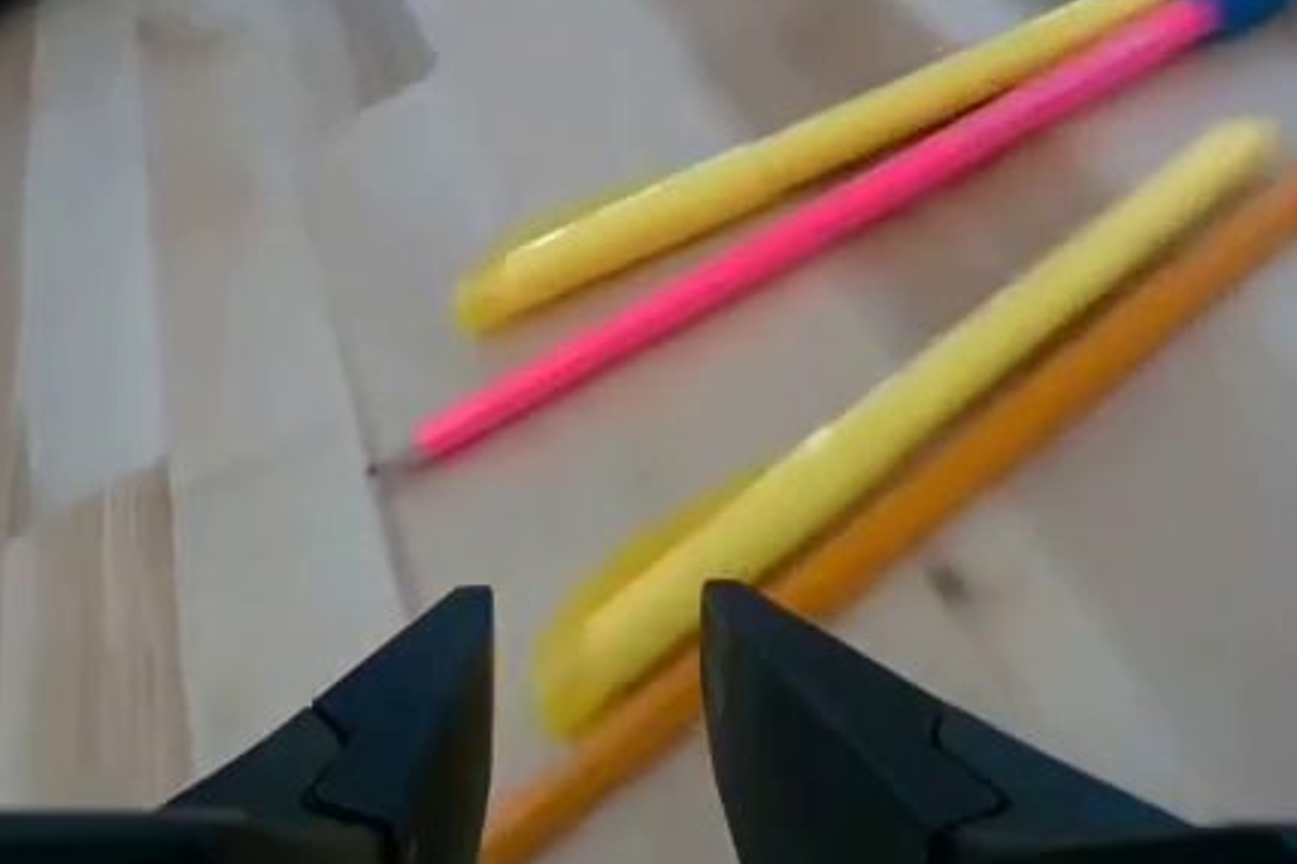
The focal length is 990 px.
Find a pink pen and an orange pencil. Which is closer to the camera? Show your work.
Pink pen: pixel (1183, 22), depth ≈ 15.8 cm
Orange pencil: pixel (1028, 416), depth ≈ 13.7 cm
Comparison: 13.7 < 15.8
Closer: orange pencil
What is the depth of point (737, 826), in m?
0.093
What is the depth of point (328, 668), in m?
0.165
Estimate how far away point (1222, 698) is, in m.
0.114
